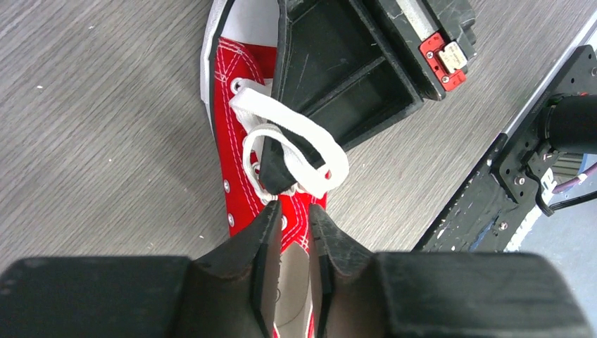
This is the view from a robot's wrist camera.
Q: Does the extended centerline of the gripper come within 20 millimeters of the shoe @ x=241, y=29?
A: No
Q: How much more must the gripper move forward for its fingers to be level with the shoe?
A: 86 millimeters
